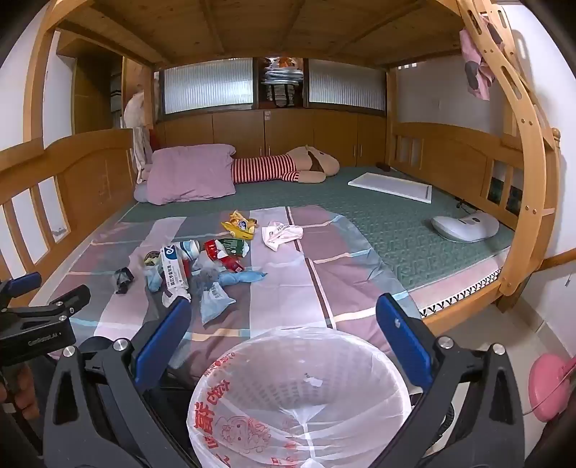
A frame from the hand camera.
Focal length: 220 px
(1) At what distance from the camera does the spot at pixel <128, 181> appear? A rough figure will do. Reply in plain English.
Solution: I'd estimate 3 ft.
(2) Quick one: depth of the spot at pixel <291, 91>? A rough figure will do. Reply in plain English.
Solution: Somewhere near 5 ft.
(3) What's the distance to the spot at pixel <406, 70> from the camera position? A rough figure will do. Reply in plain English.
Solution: Around 4 ft.
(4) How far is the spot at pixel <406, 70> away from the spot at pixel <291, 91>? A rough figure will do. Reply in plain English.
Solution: Approximately 3 ft.
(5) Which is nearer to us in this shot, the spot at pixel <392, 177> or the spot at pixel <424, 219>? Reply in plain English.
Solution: The spot at pixel <424, 219>, I think.
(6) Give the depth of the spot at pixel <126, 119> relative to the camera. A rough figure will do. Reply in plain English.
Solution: 4 ft.
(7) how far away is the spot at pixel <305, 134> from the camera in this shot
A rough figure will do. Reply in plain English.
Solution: Maybe 5 ft.
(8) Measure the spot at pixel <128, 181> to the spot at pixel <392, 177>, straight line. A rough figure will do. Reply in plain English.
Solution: Around 6 ft.
